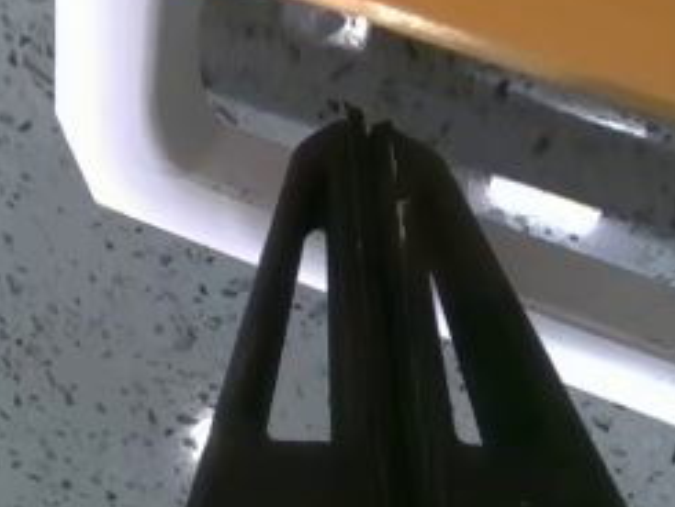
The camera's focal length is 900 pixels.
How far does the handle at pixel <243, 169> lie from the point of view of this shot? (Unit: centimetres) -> It's about 14.3 centimetres away.
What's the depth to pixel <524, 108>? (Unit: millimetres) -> It's about 138 millimetres away.
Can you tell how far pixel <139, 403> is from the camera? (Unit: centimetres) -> 19.8 centimetres from the camera.
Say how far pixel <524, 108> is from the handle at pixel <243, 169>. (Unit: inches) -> I'd say 1.8 inches.
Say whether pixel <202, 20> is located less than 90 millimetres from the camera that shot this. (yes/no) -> no
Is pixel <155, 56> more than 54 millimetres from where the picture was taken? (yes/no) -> yes
